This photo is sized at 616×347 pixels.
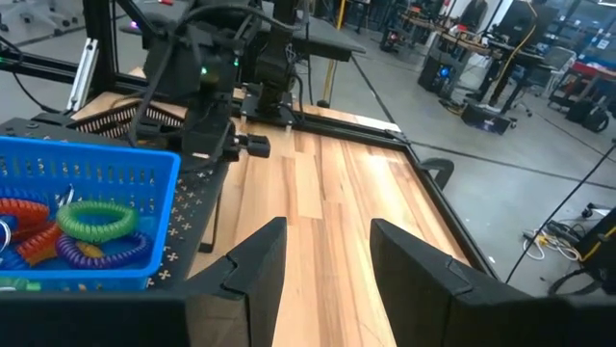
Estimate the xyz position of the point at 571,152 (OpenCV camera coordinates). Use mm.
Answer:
(3678, -316, 4269)

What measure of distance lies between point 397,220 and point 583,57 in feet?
20.154

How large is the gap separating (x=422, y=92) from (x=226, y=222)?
510.7cm

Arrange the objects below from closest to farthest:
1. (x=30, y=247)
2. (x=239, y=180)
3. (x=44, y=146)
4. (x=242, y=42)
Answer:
(x=30, y=247), (x=44, y=146), (x=242, y=42), (x=239, y=180)

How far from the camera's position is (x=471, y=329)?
0.053m

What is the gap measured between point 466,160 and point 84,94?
325.7cm

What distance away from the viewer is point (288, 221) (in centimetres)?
49.7

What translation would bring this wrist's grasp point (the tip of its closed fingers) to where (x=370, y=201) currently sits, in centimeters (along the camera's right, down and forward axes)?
(11.4, 3.2, 48.8)

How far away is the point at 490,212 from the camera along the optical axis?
241.9 centimetres

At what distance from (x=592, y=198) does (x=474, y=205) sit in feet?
5.759

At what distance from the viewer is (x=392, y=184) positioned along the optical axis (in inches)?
26.51

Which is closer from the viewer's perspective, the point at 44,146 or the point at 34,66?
the point at 44,146

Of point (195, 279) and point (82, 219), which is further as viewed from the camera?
point (82, 219)

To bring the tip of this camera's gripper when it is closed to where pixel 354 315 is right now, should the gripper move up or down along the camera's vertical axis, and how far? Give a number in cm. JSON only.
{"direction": "down", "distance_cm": 15.5}

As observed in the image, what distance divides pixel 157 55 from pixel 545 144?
17.378 feet

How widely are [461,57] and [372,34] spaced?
71.33 inches

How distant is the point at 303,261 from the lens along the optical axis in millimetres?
436

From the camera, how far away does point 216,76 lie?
13.82 inches

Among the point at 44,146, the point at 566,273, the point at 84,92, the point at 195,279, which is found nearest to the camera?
the point at 195,279

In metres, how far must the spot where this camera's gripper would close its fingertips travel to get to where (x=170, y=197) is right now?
0.125

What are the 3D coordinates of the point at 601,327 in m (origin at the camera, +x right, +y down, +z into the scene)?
(0.033, 0.017, 0.034)

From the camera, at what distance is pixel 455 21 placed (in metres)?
4.704

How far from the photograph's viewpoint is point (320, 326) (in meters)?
0.364

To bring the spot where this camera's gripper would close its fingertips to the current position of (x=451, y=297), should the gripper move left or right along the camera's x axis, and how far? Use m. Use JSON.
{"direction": "right", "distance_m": 0.017}

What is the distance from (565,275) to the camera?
6.506 feet

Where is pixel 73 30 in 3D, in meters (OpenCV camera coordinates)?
(-2.673, -1.679, 3.577)

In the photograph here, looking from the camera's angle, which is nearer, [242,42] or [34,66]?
[242,42]
